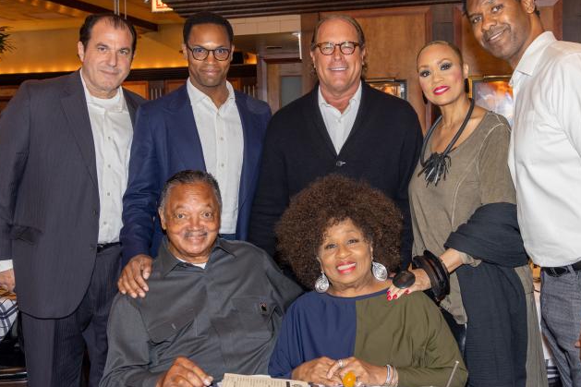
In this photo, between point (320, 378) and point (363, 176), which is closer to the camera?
point (320, 378)

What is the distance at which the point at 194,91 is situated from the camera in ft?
10.1

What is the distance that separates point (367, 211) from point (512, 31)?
0.81 meters

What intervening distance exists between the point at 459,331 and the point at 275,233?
2.71 feet

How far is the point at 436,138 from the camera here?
103 inches

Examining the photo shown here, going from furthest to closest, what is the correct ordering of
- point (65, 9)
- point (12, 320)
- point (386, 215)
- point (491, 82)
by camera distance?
point (65, 9) > point (491, 82) > point (12, 320) > point (386, 215)

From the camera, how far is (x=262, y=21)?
6615 mm

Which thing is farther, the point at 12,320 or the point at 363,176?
the point at 12,320

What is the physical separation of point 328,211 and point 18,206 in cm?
138

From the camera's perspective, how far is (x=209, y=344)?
241cm

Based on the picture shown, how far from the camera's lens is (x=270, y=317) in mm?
2535

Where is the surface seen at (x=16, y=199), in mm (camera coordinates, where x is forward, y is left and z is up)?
(2889, 1151, -20)

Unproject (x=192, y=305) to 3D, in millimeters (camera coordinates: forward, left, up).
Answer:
(2439, 349, -400)

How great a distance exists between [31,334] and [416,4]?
15.1 ft

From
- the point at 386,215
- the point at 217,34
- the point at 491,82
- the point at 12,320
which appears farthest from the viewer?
the point at 491,82

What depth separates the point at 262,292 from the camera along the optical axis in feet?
8.41

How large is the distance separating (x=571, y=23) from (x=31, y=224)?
4935 mm

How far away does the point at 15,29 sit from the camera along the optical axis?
50.3 feet

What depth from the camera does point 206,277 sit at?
2.48m

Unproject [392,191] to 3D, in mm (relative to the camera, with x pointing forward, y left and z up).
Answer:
(2791, -433, 8)

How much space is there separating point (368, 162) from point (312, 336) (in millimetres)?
830

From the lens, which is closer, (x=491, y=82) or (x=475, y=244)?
(x=475, y=244)

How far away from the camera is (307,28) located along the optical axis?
255 inches
